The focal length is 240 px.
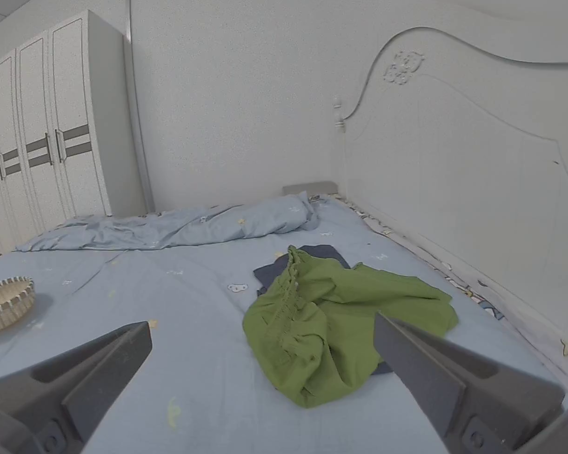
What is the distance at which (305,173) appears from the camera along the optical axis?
6.335ft

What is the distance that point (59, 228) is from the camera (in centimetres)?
106.9

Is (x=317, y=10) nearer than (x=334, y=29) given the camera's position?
No

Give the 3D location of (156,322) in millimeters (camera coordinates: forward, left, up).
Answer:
(472, 277, -218)

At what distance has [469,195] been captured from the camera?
0.482 meters

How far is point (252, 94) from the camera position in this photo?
5.579 feet

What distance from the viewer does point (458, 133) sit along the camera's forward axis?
47.3cm

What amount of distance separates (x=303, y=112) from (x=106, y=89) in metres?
1.513

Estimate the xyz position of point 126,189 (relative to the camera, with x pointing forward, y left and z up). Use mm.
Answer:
(1581, 1197, 271)

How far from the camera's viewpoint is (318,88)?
1.734 m

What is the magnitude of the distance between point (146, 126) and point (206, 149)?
566 millimetres

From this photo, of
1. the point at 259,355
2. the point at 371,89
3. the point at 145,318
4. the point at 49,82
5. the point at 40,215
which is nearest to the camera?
the point at 259,355

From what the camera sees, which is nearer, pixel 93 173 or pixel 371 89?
pixel 371 89

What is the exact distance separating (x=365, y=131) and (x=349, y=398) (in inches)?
38.21

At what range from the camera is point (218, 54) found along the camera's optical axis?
1.566 m

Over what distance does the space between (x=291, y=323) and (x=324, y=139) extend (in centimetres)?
175.3

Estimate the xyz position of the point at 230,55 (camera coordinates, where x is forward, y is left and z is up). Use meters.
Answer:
(1.581, 0.399, 1.340)

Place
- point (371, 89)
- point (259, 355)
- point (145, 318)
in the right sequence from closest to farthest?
point (259, 355) < point (145, 318) < point (371, 89)

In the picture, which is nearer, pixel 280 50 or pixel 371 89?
pixel 371 89

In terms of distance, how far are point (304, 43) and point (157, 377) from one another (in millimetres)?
2154

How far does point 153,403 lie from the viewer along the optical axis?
289 millimetres

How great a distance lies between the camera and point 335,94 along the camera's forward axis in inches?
50.51

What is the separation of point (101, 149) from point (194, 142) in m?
0.726
